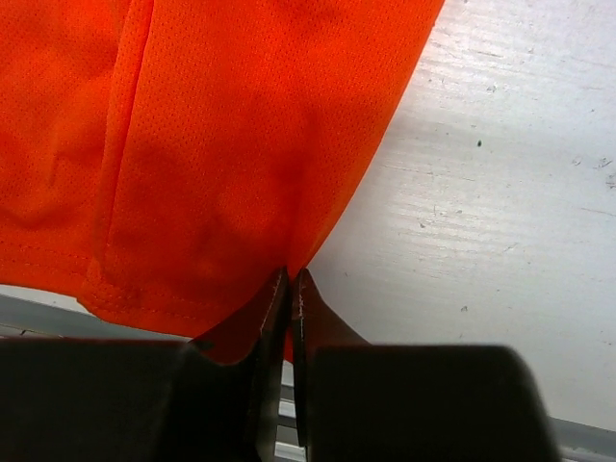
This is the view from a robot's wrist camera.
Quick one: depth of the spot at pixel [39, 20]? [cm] 12.4 cm
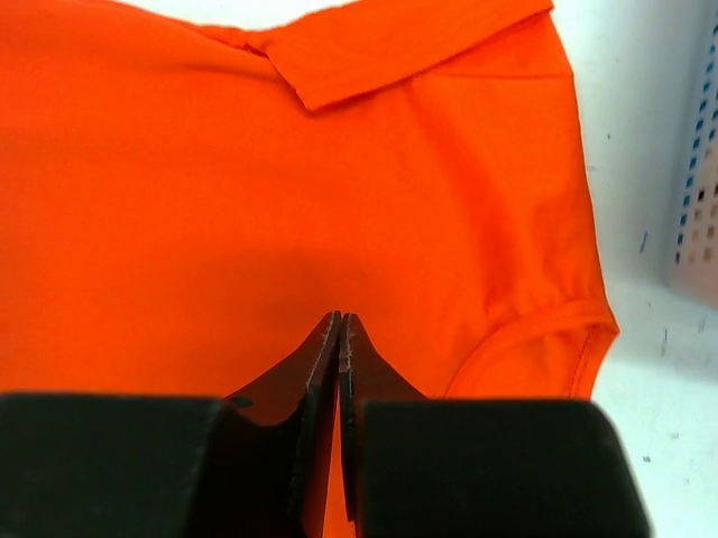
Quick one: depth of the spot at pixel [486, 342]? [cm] 24.8 cm
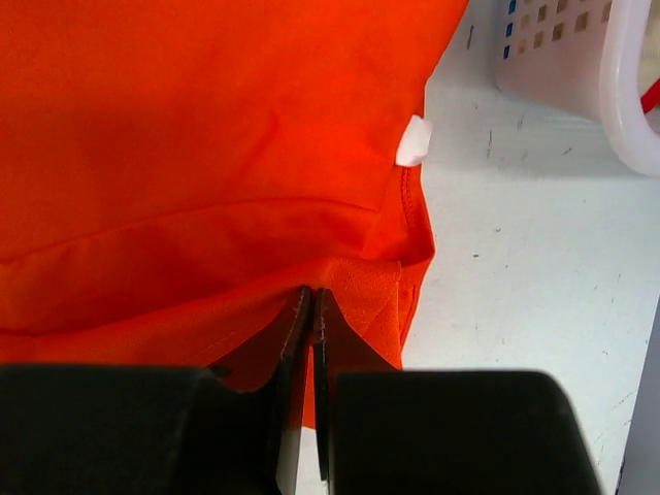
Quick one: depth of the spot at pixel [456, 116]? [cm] 22.7 cm
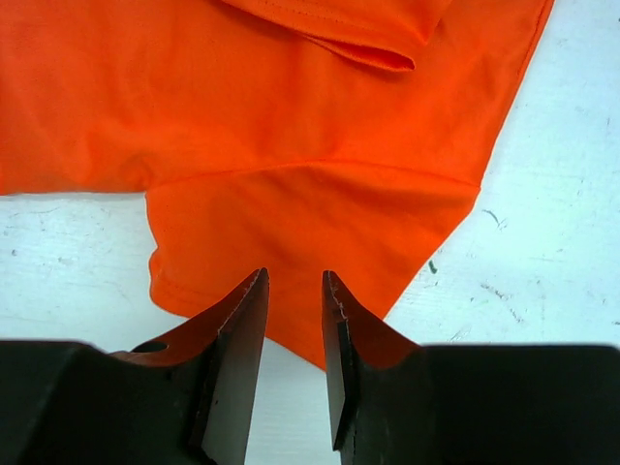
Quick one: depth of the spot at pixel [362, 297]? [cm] 22.7 cm
